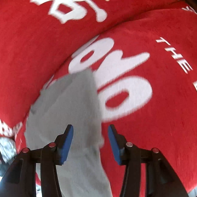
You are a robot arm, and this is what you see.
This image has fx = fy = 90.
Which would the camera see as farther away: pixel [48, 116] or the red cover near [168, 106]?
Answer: pixel [48, 116]
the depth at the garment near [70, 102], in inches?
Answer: 9.0 in
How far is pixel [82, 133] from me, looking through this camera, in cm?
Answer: 19.2 cm
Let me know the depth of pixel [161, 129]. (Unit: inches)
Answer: 4.7 in
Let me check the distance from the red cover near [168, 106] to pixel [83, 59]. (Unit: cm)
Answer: 23.0 cm
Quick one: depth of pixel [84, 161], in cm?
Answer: 17.0 cm
